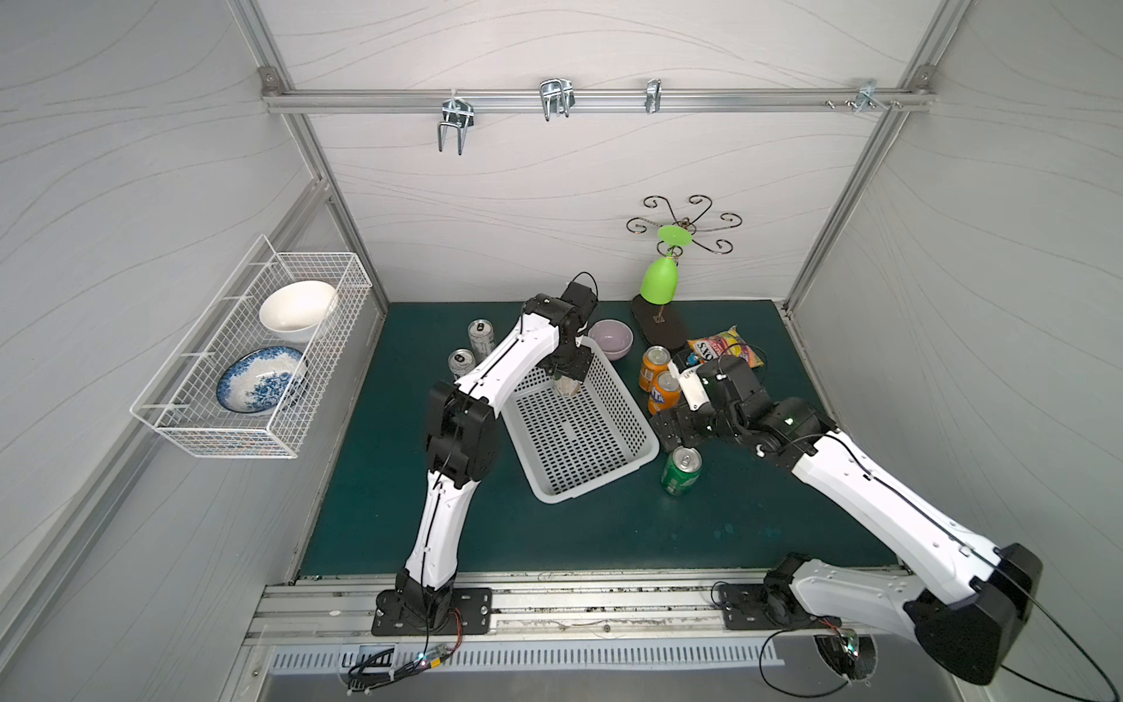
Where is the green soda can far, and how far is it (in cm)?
(682, 469), 81.2 cm
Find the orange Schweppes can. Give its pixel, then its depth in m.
(663, 396), 0.938 m
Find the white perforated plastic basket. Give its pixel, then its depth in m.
(575, 437), 0.967 m
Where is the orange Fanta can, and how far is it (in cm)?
(655, 358), 99.0 cm
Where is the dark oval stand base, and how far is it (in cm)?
(658, 325), 118.6 cm
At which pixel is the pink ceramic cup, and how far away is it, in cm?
(616, 338), 113.0 cm
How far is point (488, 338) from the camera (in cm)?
99.3
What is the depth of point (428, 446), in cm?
58.1
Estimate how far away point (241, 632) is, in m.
0.726
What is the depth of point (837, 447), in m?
0.477
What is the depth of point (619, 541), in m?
0.821
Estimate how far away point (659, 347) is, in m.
0.996
